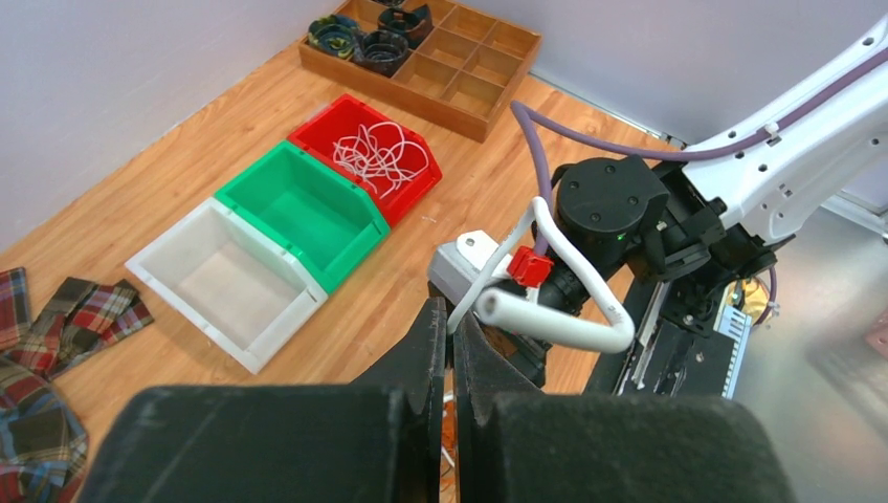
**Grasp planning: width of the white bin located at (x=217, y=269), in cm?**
Looks like 12.0 centimeters.

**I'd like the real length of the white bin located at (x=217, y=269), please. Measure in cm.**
Approximately 18.5 centimeters.

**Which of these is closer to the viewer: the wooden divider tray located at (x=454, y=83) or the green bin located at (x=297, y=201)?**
The green bin is closest.

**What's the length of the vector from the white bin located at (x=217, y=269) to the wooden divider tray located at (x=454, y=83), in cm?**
I get 46.8 centimeters.

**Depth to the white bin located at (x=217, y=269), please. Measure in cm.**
It's about 57.8 centimeters away.

